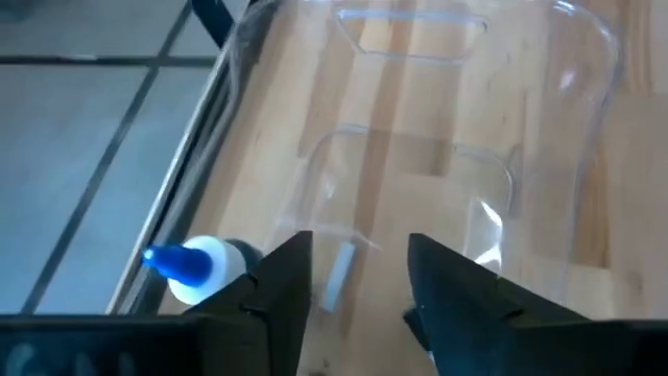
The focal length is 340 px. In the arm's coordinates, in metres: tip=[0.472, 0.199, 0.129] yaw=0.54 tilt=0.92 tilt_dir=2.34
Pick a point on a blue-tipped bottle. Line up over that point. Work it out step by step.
Blue-tipped bottle: pixel (193, 265)
Going straight down, the gripper lands at: (405, 312)
Error right in the picture ≈ -0.062 m
Error up in the picture ≈ -0.001 m
Picture right, in the arm's axes = (cos(yaw), sin(yaw)) = (cos(0.54), sin(0.54)) = (0.858, 0.514)
Picture up, in the arm's axes = (-sin(yaw), cos(yaw)) = (-0.514, 0.858)
Move = error right * picture right + error up * picture up = -0.062 * (0.858, 0.514) + (-0.001) * (-0.514, 0.858) = (-0.053, -0.033) m
Target = tip + move = (0.472, 0.199) + (-0.053, -0.033) = (0.419, 0.166) m
Distance to move = sqrt((-0.053)^2 + (-0.033)^2) = 0.062 m
Lined up already (within 0.02 m)? 0.062 >= 0.02, so no
